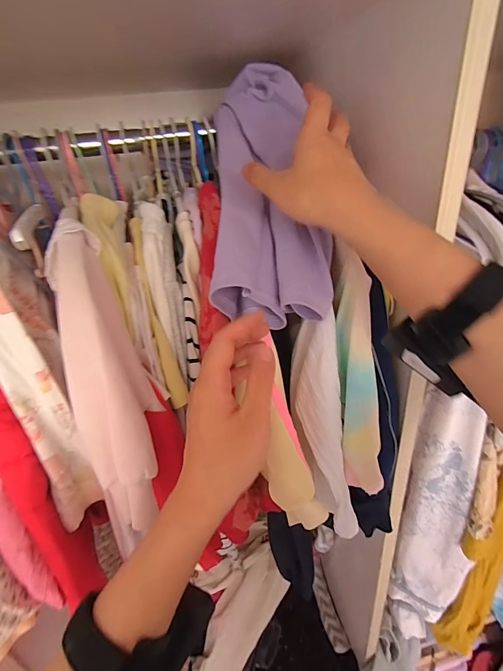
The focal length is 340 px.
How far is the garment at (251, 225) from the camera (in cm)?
36.5
